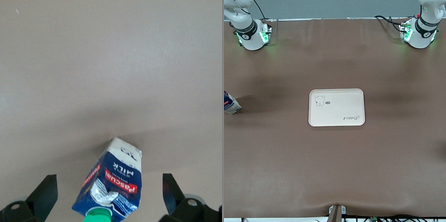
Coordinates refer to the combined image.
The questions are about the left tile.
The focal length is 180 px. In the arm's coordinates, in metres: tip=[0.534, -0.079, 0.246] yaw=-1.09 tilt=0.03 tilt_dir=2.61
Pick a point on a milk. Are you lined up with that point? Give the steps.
Milk: pixel (114, 183)
Where the gripper would land: (118, 124)
Gap right in the image ≈ -0.002 m
Gap up in the image ≈ -0.049 m
Image right, in the arm's axes = (cos(yaw), sin(yaw)) = (cos(-1.09), sin(-1.09)) = (0.462, -0.887)
Image up, in the arm's axes = (-sin(yaw), cos(yaw)) = (0.887, 0.462)
Move = gap right × image right + gap up × image up = -0.002 × (0.462, -0.887) + (-0.049) × (0.887, 0.462) = (-0.044, -0.021) m
Goal = tip + move = (0.534, -0.079) + (-0.044, -0.021) = (0.490, -0.100) m
Length of the move = √((-0.044)² + (-0.021)²) = 0.049 m
Lined up (within 0.02 m)? 0.049 ≥ 0.02, so no
